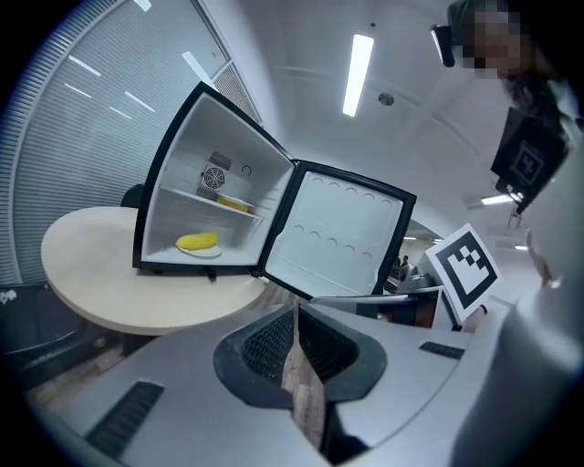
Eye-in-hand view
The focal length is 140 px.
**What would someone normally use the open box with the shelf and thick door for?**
Keeping food and drinks cool

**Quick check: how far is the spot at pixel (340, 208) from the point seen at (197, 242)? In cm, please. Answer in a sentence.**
The distance is about 46.4cm.

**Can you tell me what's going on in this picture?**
A wide fisheye view shows an open mini fridge with yellow items inside, sitting on a pale round-edged table in a bright room, with black-and-white markers off to the right.

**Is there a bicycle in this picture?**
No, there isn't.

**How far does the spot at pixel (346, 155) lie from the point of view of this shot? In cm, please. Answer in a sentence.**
It's roughly 259.6cm from the lens.

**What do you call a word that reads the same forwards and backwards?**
It's called a palindrome.

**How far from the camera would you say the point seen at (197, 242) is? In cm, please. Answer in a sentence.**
Its depth is about 37.9cm.

